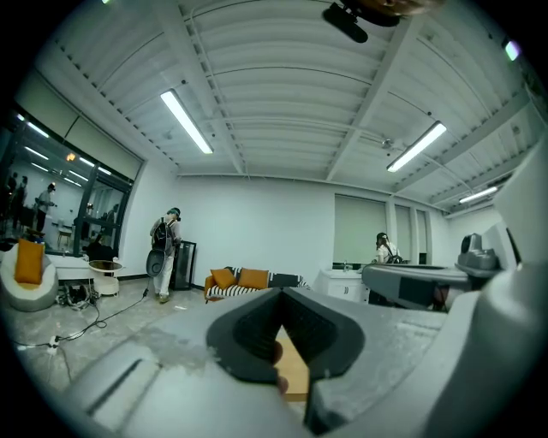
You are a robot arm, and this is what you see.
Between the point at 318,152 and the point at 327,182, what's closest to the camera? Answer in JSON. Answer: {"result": "point at 318,152"}
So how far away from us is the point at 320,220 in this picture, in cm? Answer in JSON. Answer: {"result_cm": 257}
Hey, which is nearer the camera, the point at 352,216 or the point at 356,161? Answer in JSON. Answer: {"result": "point at 356,161"}
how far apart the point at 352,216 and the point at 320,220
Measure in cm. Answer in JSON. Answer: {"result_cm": 80}
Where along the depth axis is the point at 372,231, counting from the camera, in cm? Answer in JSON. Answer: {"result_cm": 259}
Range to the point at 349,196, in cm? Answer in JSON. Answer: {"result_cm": 272}
